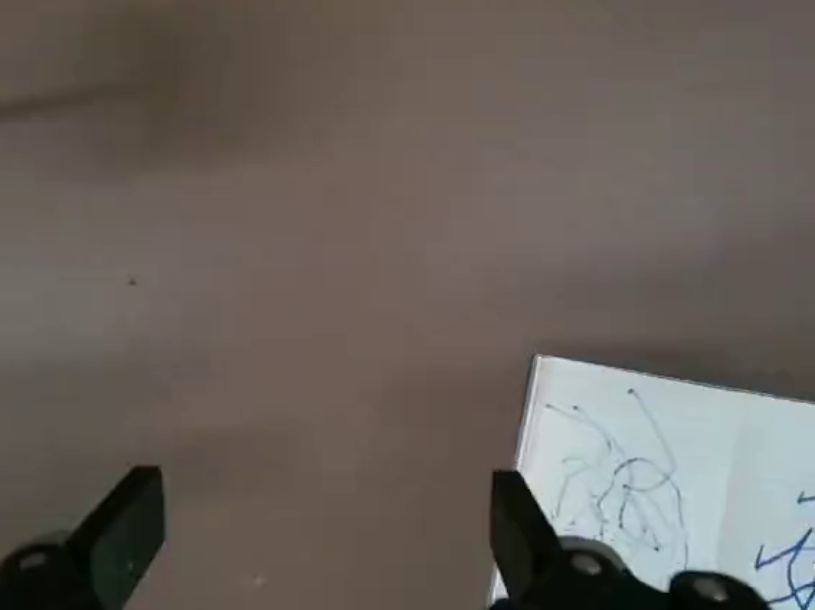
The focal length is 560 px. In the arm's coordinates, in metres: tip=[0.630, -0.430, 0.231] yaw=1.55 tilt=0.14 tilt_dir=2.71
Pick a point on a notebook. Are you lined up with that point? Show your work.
Notebook: pixel (681, 474)
Going straight down, the gripper lands at: (335, 369)
Error right in the image ≈ 0.236 m
Error up in the image ≈ -0.072 m
Image right, in the arm's axes = (cos(yaw), sin(yaw)) = (cos(1.55), sin(1.55)) = (0.021, 1.000)
Image up, in the arm's axes = (-sin(yaw), cos(yaw)) = (-1.000, 0.021)
Move = error right × image right + error up × image up = 0.236 × (0.021, 1.000) + (-0.072) × (-1.000, 0.021) = (0.077, 0.234) m
New position = tip + move = (0.630, -0.430) + (0.077, 0.234) = (0.707, -0.196) m
Distance to move = √(0.077² + 0.234²) = 0.246 m
Lined up (within 0.02 m)? 0.246 ≥ 0.02, so no
